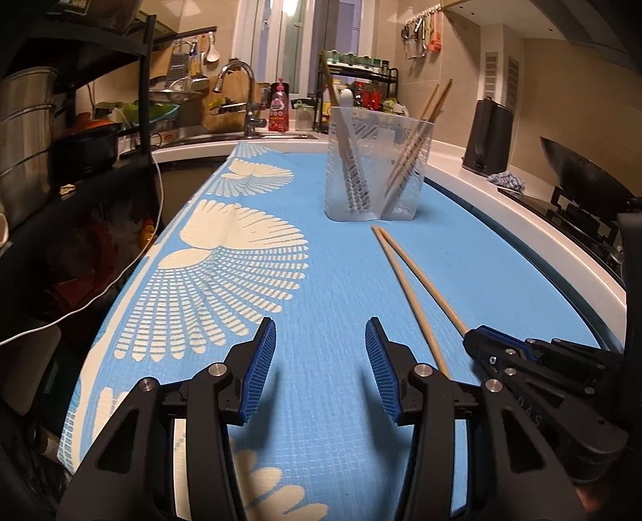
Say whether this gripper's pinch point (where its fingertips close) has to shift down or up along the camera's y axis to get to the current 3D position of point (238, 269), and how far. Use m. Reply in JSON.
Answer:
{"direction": "up", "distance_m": 0.027}

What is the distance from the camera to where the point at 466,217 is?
1.312 feet

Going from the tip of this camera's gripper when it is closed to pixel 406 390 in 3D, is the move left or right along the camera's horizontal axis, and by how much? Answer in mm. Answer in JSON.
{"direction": "right", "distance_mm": 28}

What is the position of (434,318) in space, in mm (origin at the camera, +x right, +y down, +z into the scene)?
(94, 48, 187)

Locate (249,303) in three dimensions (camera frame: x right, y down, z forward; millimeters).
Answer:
(-58, 34, 191)

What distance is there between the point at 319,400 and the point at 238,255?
16.8 cm

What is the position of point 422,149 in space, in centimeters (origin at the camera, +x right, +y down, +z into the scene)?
(14.5, -16.0, 30.7)

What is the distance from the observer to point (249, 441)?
9.8 cm

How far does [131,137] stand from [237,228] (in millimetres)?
1164

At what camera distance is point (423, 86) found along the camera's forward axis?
832mm

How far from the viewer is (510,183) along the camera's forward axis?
0.526 metres

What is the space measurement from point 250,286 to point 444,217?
0.342 meters

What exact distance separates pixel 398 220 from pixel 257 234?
0.683 feet

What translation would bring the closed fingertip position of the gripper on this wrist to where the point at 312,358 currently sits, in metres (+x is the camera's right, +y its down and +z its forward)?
(-0.006, 0.029, 0.023)

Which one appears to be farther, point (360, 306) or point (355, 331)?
point (360, 306)

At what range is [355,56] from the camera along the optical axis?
0.896 metres

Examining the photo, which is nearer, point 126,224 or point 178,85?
point 126,224

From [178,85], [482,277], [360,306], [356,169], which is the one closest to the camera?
[360,306]

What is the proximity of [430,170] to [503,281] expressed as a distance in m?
0.423

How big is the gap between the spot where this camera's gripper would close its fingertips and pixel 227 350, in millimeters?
71

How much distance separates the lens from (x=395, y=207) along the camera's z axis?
35.2cm

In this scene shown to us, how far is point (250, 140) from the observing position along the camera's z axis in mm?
739

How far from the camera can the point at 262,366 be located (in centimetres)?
9.4

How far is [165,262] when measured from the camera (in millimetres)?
210

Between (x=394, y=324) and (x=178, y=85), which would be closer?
(x=394, y=324)

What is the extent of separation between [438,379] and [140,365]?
0.170m

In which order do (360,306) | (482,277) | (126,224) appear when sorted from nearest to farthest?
(360,306) → (482,277) → (126,224)
